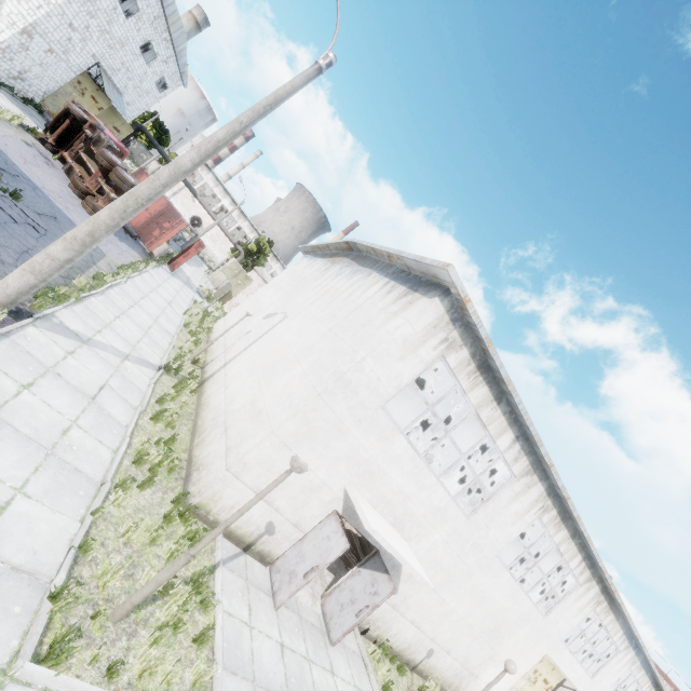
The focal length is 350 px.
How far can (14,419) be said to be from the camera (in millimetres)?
5668

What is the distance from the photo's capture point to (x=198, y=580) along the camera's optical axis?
635cm

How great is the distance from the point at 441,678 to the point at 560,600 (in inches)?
233

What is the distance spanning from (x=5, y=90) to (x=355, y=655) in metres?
32.4

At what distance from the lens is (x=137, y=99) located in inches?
1258

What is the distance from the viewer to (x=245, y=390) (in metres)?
10.7

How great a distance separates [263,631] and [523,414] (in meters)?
8.30

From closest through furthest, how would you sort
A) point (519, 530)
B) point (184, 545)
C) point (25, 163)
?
1. point (184, 545)
2. point (519, 530)
3. point (25, 163)

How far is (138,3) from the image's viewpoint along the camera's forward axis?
2167 cm

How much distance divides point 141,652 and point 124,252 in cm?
1848

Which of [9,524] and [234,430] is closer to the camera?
[9,524]

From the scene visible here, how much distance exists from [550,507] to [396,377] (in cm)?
860

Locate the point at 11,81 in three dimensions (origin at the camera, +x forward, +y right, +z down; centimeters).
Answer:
(2042, -1975, -1560)

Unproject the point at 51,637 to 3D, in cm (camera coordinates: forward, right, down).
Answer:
(407, -347, 344)

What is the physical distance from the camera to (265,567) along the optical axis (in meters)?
8.95

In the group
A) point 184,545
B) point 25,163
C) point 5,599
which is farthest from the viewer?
point 25,163

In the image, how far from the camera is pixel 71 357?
808cm

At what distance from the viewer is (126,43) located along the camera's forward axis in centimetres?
2420

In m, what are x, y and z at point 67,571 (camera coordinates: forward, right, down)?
(4.59, -3.69, 3.00)

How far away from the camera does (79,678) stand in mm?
4031

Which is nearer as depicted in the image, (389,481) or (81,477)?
(81,477)

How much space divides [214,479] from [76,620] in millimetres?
3454

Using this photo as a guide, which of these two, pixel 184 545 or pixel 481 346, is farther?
pixel 481 346
